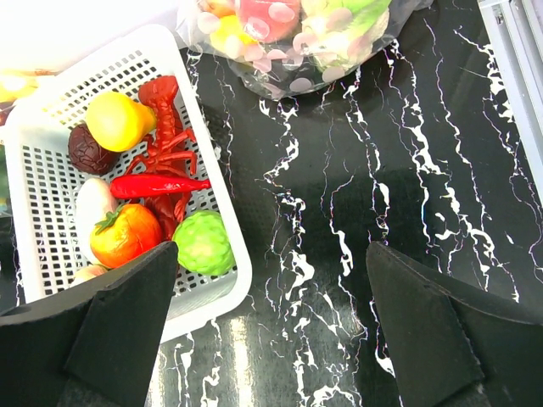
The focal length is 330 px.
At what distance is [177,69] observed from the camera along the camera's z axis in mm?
371

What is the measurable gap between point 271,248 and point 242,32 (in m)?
0.25

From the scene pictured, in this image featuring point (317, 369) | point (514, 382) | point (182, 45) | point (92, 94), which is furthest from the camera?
point (182, 45)

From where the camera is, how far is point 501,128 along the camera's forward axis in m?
0.36

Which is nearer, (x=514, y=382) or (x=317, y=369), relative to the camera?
(x=514, y=382)

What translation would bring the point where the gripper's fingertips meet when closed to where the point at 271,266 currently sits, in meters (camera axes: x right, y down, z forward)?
(-0.002, 0.053, 0.258)

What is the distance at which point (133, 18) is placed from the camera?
0.44m

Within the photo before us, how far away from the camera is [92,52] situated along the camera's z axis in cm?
48.7

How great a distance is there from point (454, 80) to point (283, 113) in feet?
0.68

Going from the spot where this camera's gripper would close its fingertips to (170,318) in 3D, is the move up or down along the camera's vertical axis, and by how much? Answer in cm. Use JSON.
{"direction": "down", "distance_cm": 9.1}

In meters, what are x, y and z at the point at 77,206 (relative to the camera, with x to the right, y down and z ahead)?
(-0.260, -0.001, 0.435)

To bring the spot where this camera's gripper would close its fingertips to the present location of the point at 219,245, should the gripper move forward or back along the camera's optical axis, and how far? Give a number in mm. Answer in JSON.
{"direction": "forward", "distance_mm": 204}

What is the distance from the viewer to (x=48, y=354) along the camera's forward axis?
0.07 metres

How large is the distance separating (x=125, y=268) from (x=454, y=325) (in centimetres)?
9.8

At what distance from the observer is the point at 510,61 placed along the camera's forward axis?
1.222ft

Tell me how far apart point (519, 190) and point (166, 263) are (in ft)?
1.22

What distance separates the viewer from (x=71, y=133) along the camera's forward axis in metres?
0.45

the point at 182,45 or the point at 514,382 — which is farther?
the point at 182,45

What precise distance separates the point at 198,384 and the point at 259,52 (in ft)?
1.33

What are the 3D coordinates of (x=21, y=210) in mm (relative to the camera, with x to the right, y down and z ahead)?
(-309, 4, 400)

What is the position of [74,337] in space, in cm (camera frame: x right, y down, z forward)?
(-4.5, 2.9, 7.4)

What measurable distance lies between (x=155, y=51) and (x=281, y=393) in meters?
0.44

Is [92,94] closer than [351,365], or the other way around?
[351,365]

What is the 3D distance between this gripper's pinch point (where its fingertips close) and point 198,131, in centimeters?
23.5

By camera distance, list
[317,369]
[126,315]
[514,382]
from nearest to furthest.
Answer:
1. [514,382]
2. [126,315]
3. [317,369]

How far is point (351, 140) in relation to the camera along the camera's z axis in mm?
407

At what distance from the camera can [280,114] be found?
0.44 m
